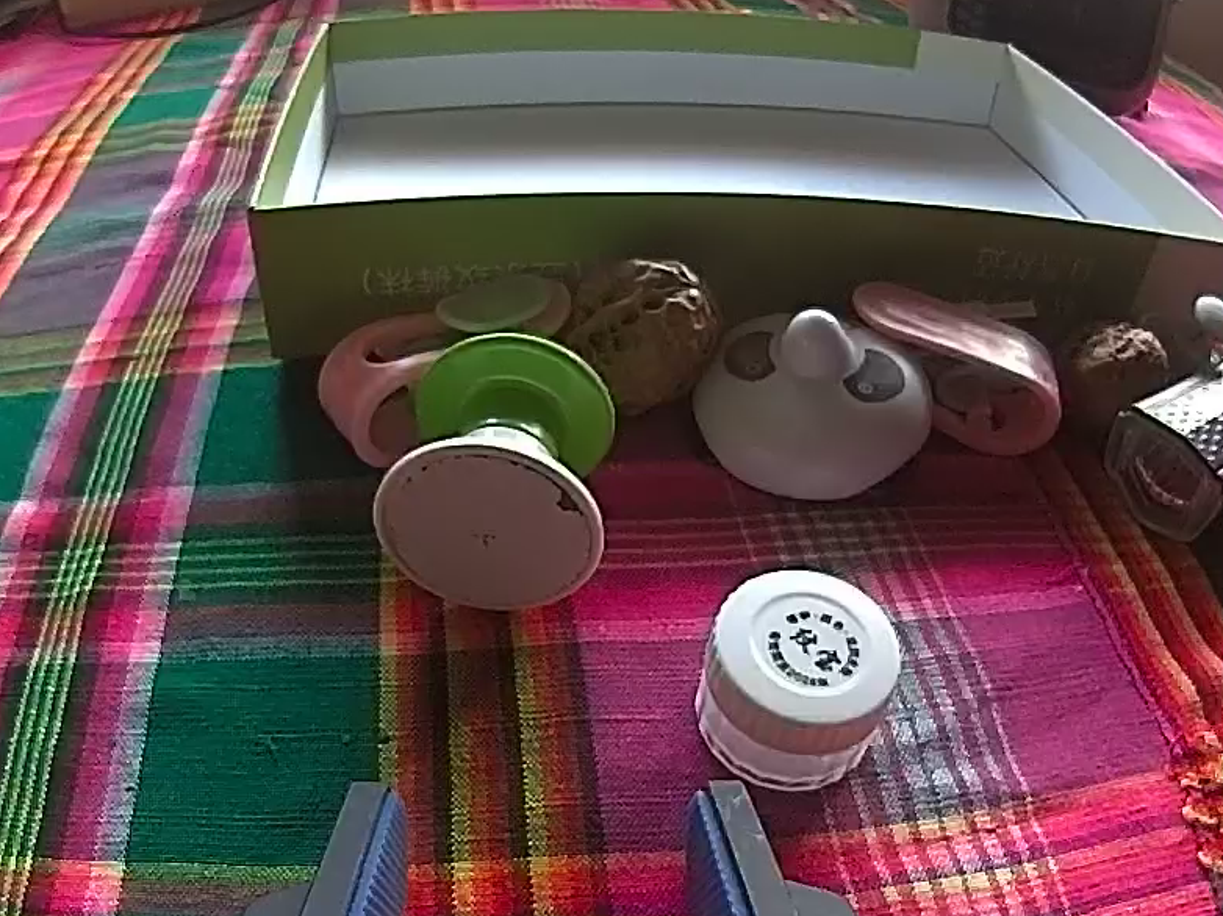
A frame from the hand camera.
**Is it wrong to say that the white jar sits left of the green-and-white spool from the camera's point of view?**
Yes.

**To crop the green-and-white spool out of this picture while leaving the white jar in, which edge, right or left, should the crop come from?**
Left.

